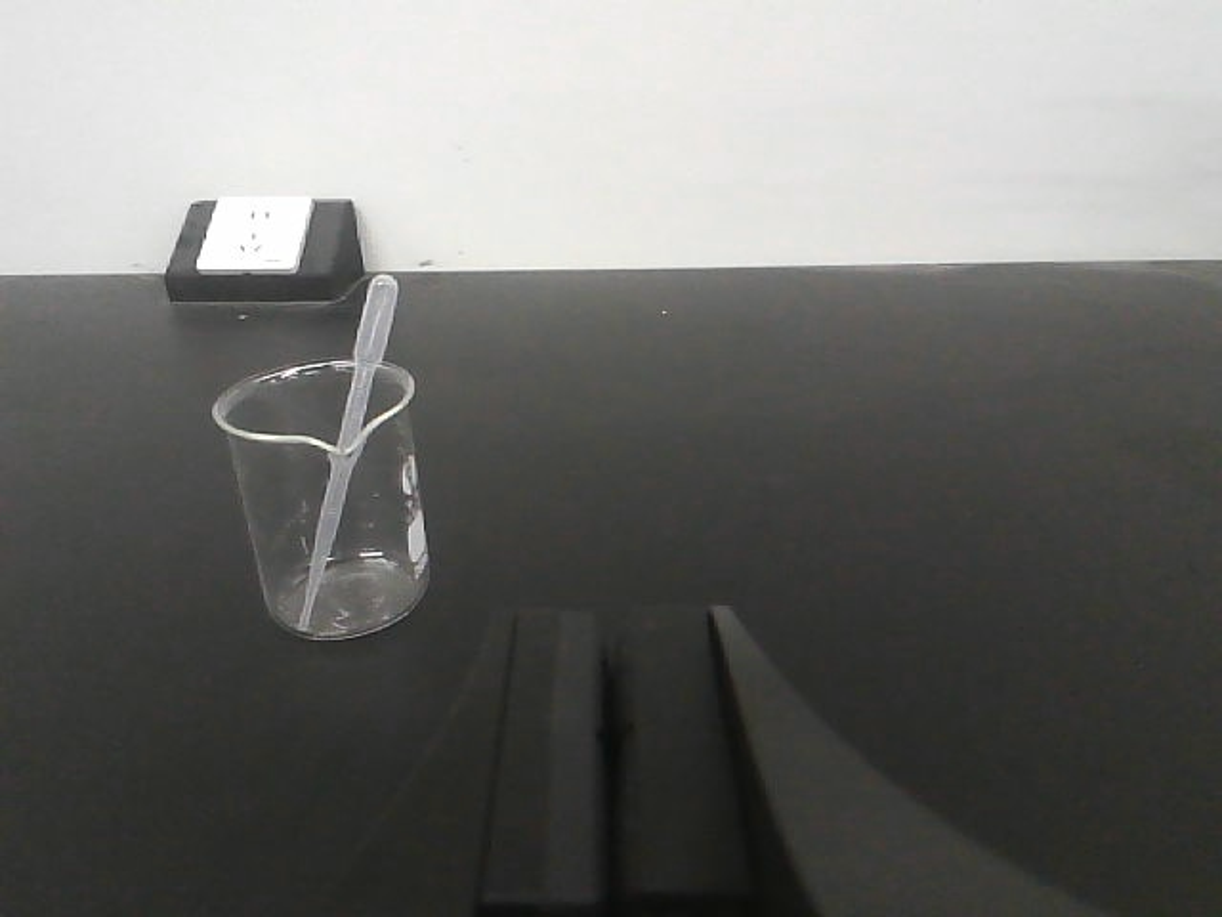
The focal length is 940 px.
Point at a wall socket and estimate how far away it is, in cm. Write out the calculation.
Pixel: (256, 234)
Edges: (207, 234), (306, 234)
Size in the image = 306 - 207 = 99 px
Real size: about 8.7 cm
Depth = focal length * real size / size in the image = 940 * 8.7 / 99 = 82.6 cm
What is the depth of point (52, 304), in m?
0.826
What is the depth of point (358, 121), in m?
0.835
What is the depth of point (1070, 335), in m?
0.697
